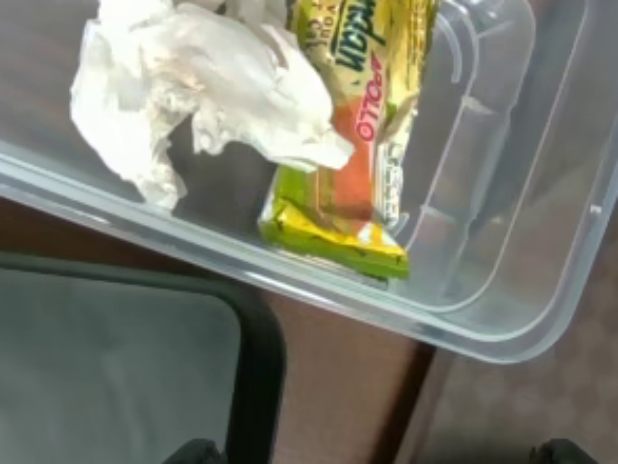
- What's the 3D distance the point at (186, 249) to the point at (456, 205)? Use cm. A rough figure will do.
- Roughly 14cm.
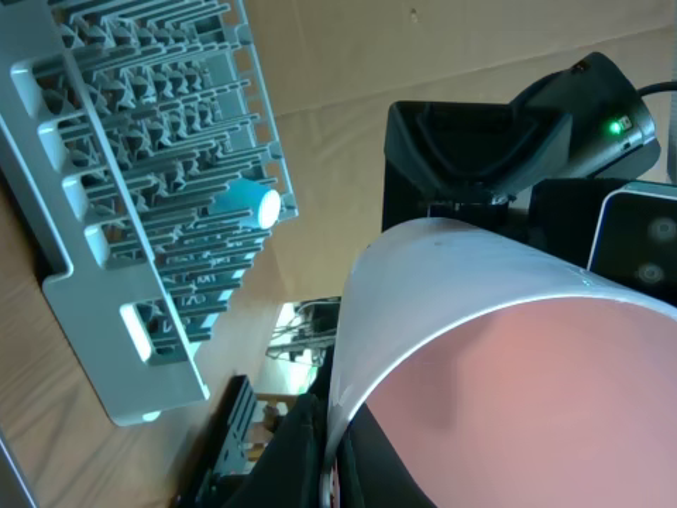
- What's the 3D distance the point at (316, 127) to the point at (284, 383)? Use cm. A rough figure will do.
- Roughly 52cm.
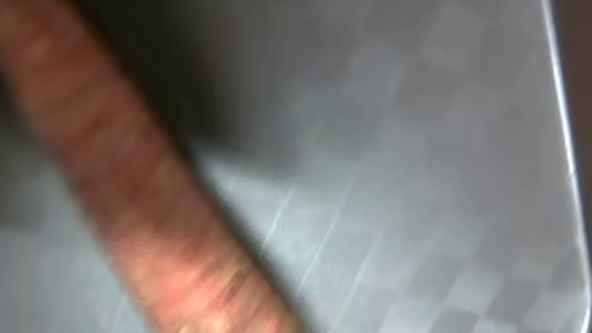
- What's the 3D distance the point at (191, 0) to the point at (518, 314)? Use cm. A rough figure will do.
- Roughly 11cm.
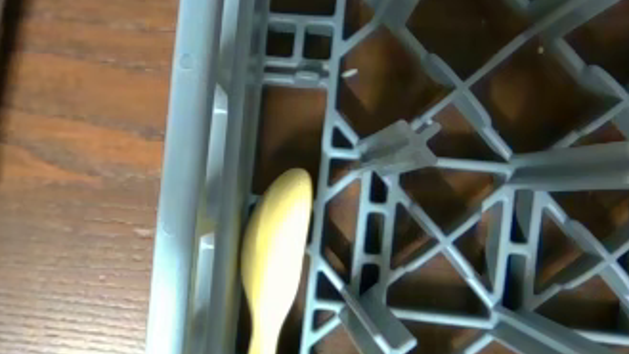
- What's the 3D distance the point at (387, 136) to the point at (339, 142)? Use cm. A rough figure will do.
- Roughly 5cm.
